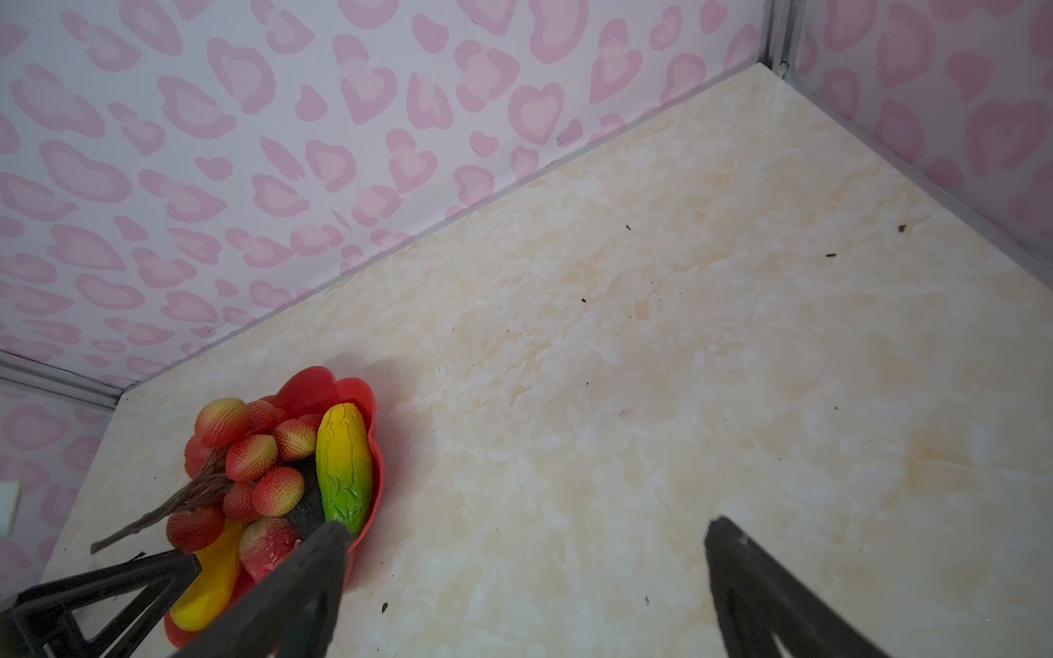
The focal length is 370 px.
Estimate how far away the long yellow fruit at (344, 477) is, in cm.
34.1
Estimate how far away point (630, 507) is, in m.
0.280
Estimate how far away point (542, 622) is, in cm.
26.8
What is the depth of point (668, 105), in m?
0.481
